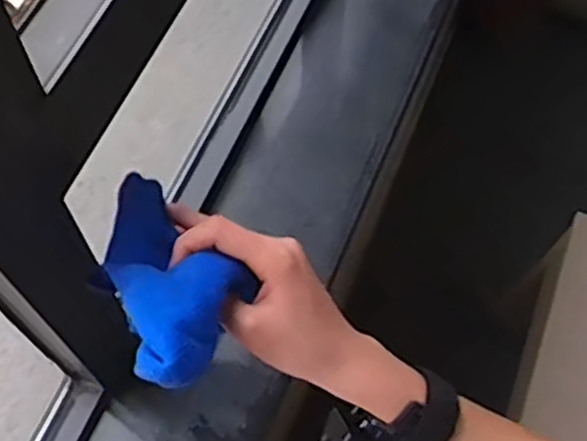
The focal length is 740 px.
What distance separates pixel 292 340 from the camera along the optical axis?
1.470ft

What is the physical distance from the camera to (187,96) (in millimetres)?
858

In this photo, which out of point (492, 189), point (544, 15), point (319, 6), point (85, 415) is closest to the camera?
point (85, 415)

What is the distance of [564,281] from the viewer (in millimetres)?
1342

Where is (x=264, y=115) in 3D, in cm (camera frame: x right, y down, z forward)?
(-3.2, -11.4, 80.3)

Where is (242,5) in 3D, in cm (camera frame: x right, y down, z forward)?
(-6.3, -26.3, 90.0)

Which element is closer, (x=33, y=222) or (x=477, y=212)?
(x=33, y=222)

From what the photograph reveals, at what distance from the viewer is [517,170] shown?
193.2 cm

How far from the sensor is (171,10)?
20.79 inches

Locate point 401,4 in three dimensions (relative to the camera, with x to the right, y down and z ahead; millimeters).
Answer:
(128, -256, 880)

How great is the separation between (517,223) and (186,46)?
130.4 centimetres

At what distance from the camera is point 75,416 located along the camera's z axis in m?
0.652

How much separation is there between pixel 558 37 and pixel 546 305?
739 mm

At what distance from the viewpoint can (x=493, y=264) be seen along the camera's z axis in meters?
1.987

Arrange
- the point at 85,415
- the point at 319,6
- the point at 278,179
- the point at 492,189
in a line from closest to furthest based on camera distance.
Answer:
1. the point at 85,415
2. the point at 278,179
3. the point at 319,6
4. the point at 492,189

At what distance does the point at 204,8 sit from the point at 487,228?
1279 mm

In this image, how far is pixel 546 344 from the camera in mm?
1390

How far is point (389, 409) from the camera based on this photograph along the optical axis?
469mm

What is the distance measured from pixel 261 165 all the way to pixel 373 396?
0.369 m

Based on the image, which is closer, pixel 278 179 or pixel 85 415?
pixel 85 415

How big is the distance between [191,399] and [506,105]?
4.678 ft

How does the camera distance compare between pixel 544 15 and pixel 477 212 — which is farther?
pixel 477 212

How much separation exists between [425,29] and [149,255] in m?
0.550
